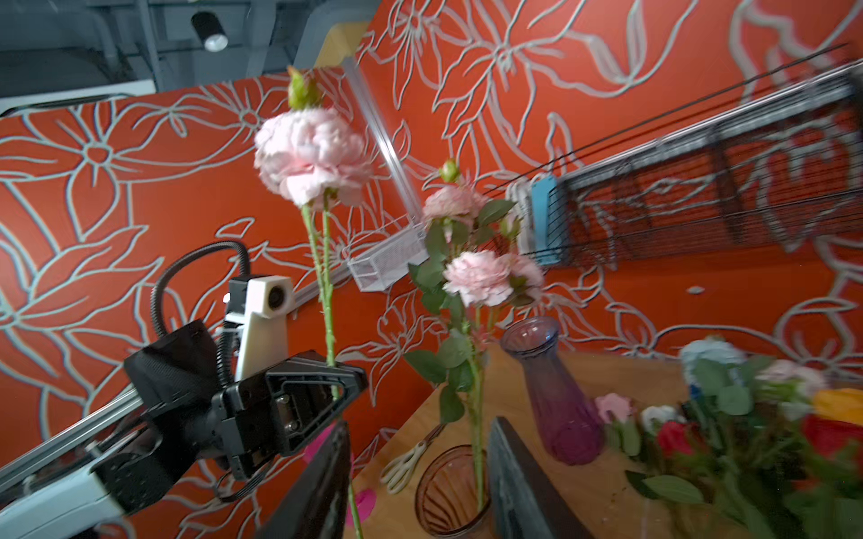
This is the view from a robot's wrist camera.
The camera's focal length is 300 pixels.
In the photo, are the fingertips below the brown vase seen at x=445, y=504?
no
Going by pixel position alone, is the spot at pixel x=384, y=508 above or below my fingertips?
below
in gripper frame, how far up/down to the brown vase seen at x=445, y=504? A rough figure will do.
30 cm down
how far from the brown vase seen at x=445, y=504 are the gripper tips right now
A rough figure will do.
33 cm
